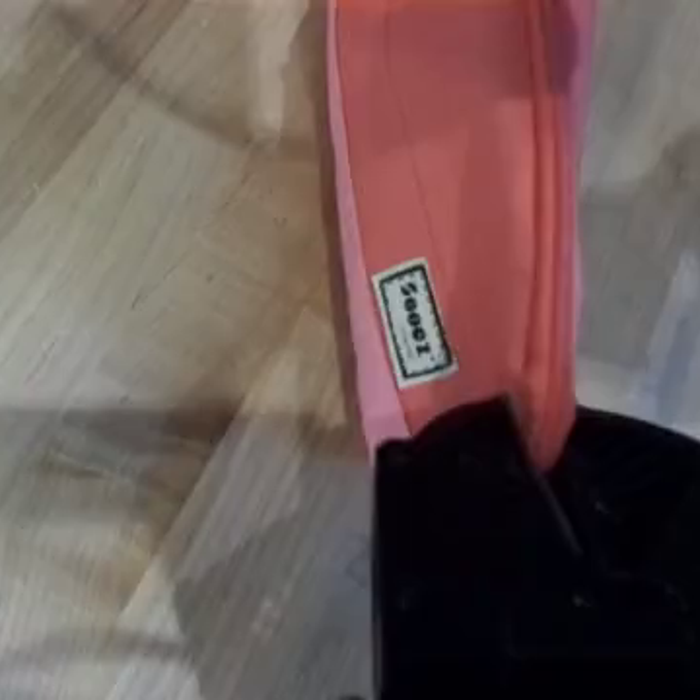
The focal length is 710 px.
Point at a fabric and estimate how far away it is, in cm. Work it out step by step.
Location: (457, 74)
Opposite edges: (341, 232), (574, 232)
Apparent size = 574 − 341 = 233 px
Actual size ≈ 7.0 cm
Distance = focal length × actual size ÷ apparent size = 710 × 7.0 ÷ 233 = 21.3 cm
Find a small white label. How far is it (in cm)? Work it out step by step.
Location: (424, 360)
Opposite edges: (395, 267), (428, 379)
Apparent size = √((428 − 395)² + (379 − 267)²) = 117 px
Actual size ≈ 3.6 cm
Distance = focal length × actual size ÷ apparent size = 710 × 3.6 ÷ 117 = 21.8 cm
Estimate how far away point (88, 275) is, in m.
0.23
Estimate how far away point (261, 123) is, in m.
0.26
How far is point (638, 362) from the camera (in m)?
0.30
